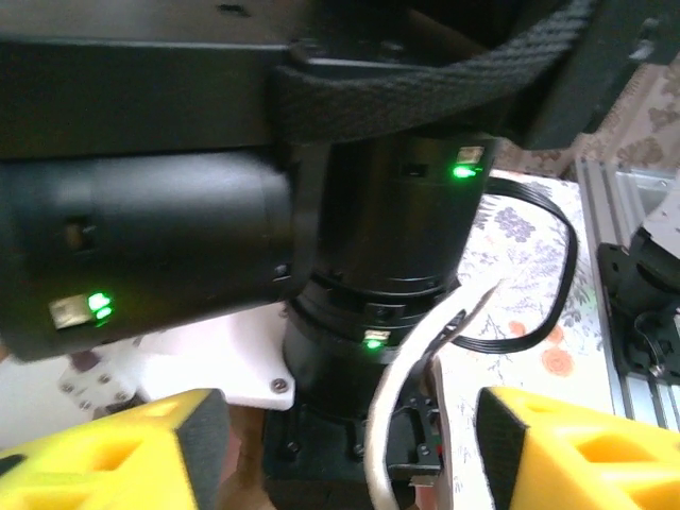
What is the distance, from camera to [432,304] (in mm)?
129

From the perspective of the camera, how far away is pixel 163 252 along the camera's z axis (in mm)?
74

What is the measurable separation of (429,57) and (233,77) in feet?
0.119

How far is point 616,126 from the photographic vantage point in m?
0.654

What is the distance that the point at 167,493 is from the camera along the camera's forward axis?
0.218 ft

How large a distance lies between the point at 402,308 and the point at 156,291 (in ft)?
0.232

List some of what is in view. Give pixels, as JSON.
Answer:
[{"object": "white bag handle", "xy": [379, 412]}]

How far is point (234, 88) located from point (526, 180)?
0.690 meters

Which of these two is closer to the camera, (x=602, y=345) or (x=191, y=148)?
(x=191, y=148)

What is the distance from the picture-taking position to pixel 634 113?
630 mm

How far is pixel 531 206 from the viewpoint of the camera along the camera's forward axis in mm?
630

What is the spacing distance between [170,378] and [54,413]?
0.325 metres

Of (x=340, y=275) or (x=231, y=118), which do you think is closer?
(x=231, y=118)

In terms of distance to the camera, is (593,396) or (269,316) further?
(593,396)

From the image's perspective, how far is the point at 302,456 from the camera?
13.7 centimetres

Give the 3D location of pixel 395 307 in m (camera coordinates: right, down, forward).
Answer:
(0.015, 0.015, 0.123)

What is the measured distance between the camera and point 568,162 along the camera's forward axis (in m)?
0.720

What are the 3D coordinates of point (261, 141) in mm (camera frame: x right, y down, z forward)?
(-16, -22, 79)
